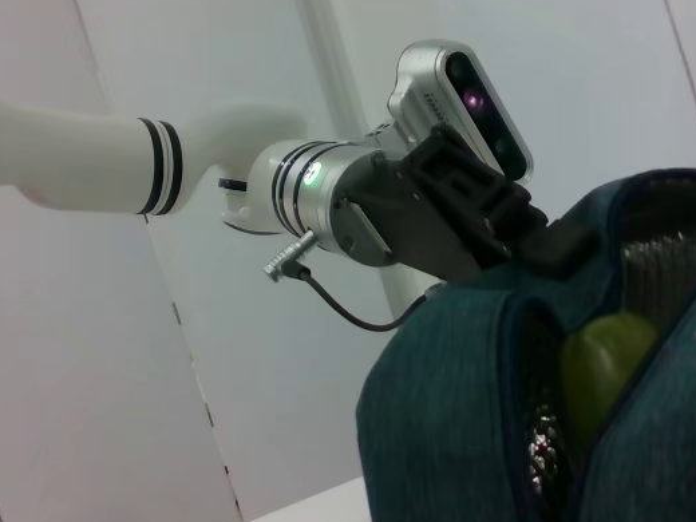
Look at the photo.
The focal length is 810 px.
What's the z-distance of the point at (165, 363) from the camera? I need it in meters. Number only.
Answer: 1.49
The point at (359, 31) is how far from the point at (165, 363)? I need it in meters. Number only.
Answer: 0.69
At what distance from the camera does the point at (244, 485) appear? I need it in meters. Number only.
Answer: 1.51
